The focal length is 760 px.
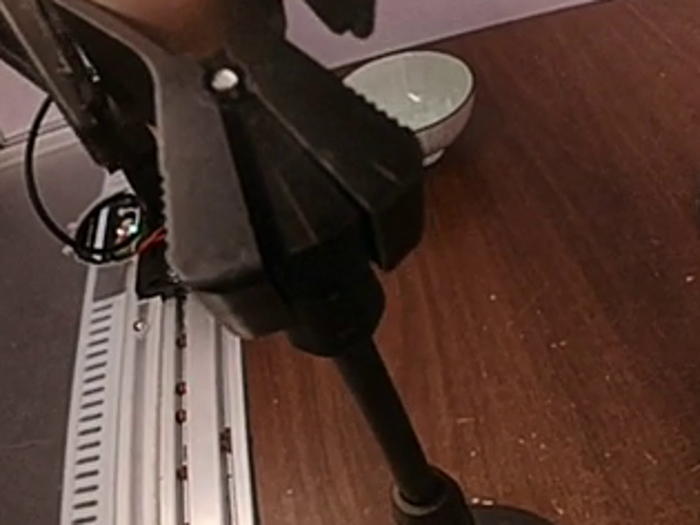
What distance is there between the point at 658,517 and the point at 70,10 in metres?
0.35

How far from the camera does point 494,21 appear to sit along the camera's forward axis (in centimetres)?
75.4

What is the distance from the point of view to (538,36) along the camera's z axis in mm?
673

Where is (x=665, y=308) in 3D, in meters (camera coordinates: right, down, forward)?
(0.190, 0.030, 0.430)

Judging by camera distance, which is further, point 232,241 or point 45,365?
point 45,365

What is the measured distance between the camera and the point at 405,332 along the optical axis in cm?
47.1

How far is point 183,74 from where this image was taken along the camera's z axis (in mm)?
113

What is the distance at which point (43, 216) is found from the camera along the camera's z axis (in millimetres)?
614

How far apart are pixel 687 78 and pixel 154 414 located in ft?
1.61

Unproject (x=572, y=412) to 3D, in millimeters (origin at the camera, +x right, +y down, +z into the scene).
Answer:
(121, 84, 400)

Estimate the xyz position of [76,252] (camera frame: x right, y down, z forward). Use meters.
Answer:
(-0.227, -0.006, 0.599)

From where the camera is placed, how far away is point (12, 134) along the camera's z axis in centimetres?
77.6

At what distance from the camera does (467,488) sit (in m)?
0.39

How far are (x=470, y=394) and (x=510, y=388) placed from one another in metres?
0.02

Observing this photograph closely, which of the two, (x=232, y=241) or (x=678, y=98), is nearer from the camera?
(x=232, y=241)

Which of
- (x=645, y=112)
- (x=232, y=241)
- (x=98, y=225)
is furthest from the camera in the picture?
(x=98, y=225)

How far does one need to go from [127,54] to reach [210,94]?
23 mm

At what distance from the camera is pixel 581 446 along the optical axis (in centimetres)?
38.5

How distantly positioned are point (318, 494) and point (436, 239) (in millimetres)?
200

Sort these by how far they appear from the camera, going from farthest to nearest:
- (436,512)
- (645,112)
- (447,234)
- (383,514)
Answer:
1. (645,112)
2. (447,234)
3. (383,514)
4. (436,512)

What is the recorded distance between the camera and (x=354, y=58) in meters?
0.73

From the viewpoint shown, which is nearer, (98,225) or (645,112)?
(645,112)

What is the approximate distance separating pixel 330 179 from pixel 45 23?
0.212 feet
